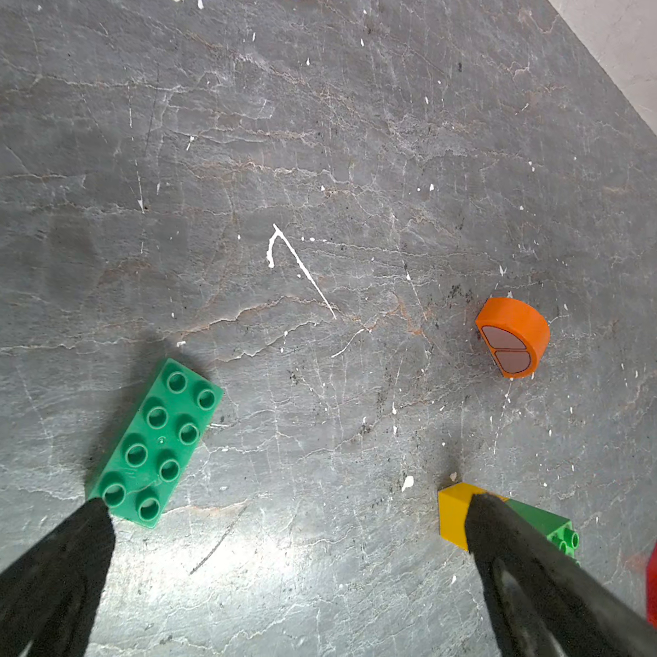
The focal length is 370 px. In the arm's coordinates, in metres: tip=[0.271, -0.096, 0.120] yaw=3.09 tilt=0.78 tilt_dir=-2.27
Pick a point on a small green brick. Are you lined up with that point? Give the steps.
Small green brick: at (135, 482)
Spot straight below the gripper: (194, 453)
Gap right in the picture ≈ -0.026 m
Gap up in the picture ≈ -0.009 m
Picture right, in the arm's axes = (cos(yaw), sin(yaw)) = (cos(3.09), sin(3.09)) = (-0.999, 0.052)
Picture up, in the arm's axes = (-sin(yaw), cos(yaw)) = (-0.052, -0.999)
Move = gap right * picture right + gap up * picture up = -0.026 * (-0.999, 0.052) + (-0.009) * (-0.052, -0.999) = (0.026, 0.008) m
Goal = tip + move = (0.271, -0.096) + (0.026, 0.008) = (0.297, -0.088) m
Length of the move = sqrt(0.026^2 + 0.008^2) = 0.027 m
Lined up (within 0.02 m)? 0.027 >= 0.02, so no
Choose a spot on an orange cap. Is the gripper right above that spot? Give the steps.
Orange cap: at (514, 329)
Spot straight below the gripper: (194, 453)
Gap right in the picture ≈ 0.255 m
Gap up in the picture ≈ 0.065 m
Picture right, in the arm's axes = (cos(yaw), sin(yaw)) = (cos(3.09), sin(3.09)) = (-0.999, 0.052)
Picture up, in the arm's axes = (-sin(yaw), cos(yaw)) = (-0.052, -0.999)
Move = gap right * picture right + gap up * picture up = 0.255 * (-0.999, 0.052) + 0.065 * (-0.052, -0.999) = (-0.258, -0.052) m
Goal = tip + move = (0.271, -0.096) + (-0.258, -0.052) = (0.013, -0.148) m
Length of the move = sqrt((-0.258)^2 + (-0.052)^2) = 0.263 m
Lined up (within 0.02 m)? 0.263 >= 0.02, so no
